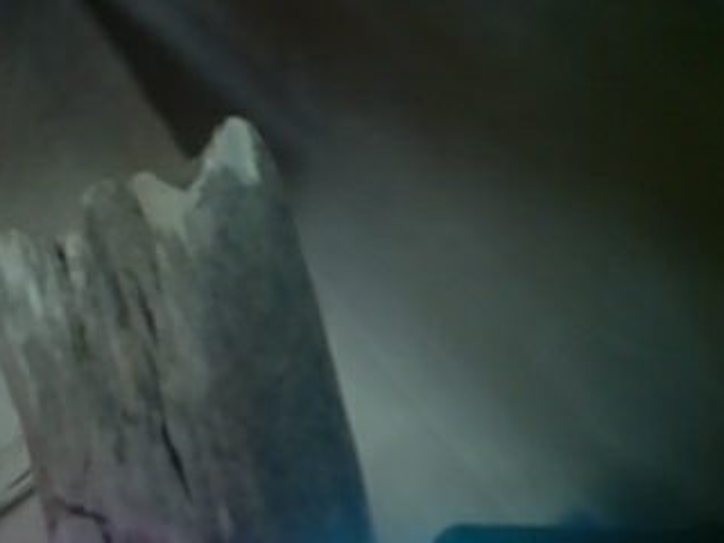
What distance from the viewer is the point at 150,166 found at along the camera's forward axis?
0.142 m

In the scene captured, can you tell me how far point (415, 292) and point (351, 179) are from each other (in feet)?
0.077

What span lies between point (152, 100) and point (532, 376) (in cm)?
8.8

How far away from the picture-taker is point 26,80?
0.145 m

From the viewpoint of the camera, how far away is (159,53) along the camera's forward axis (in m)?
0.146

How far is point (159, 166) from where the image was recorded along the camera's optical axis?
142 millimetres

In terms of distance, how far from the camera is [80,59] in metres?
0.146

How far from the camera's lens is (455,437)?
0.137 m

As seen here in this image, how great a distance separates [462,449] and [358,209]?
47mm

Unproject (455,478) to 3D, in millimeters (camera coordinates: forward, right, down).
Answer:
(135, 17, 37)

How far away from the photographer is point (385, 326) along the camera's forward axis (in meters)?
0.140

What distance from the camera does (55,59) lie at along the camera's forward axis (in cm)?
14.6

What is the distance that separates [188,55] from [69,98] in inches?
1.01

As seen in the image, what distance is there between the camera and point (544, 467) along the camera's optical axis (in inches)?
5.31

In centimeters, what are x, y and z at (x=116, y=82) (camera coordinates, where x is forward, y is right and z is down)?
(14.6, -4.8, -3.8)

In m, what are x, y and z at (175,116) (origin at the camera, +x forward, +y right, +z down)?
(0.144, -0.036, -0.030)
